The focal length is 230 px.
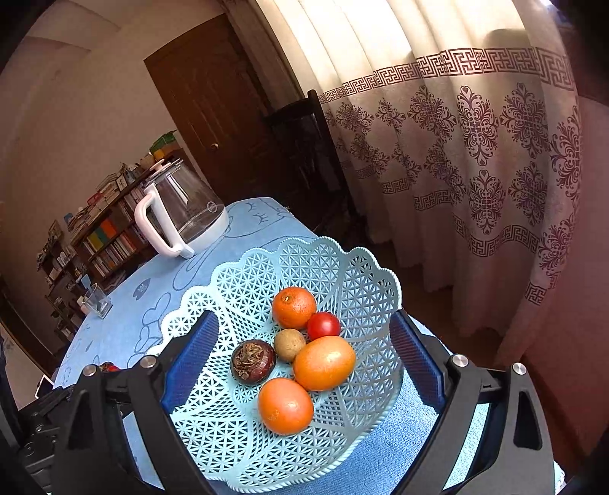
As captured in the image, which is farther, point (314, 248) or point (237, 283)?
point (237, 283)

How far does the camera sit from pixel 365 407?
0.349 feet

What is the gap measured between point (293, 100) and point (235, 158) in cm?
76.2

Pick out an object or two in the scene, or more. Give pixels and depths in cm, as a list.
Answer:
- white handle (143, 223): 35.1 cm
- small tan fruit (289, 344): 16.8 cm
- dark brown fruit (252, 361): 16.5 cm
- pale blue lattice basket (236, 441): 11.9 cm
- red tomato (324, 325): 17.3 cm

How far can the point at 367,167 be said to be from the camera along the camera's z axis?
3.248ft

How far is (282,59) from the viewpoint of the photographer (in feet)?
3.839

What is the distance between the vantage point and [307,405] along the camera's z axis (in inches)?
4.83

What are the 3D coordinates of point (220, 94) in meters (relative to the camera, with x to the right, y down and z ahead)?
(-0.688, -1.311, 1.575)

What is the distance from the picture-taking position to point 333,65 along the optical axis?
0.614m

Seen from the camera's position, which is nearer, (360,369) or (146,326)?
(360,369)

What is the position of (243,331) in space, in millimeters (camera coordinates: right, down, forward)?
(-61, 85, 226)

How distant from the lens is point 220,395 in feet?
0.548

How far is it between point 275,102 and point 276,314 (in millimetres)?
1664

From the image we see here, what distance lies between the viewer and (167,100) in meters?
1.463

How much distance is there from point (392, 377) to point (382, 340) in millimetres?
38

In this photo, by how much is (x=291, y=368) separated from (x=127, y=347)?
32.0 centimetres

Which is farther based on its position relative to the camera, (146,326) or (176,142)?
(176,142)

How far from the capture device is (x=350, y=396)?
0.424 ft
